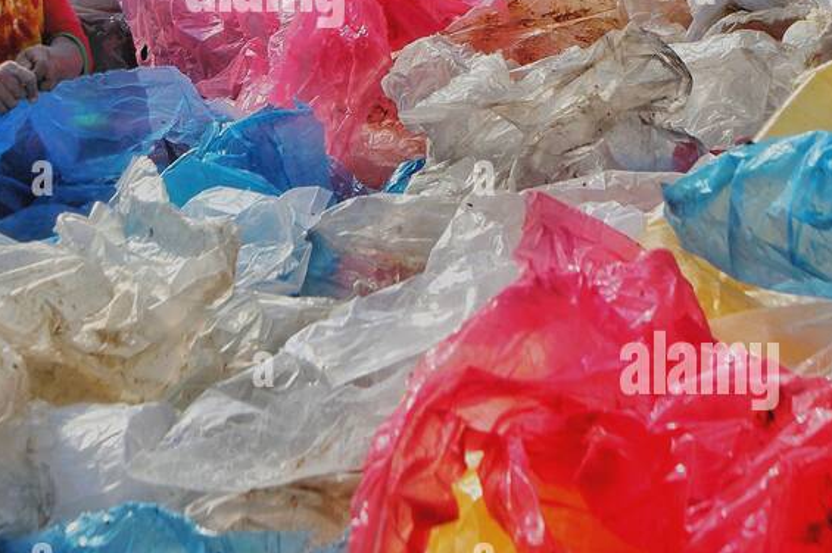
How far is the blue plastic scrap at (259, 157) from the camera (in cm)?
298.6
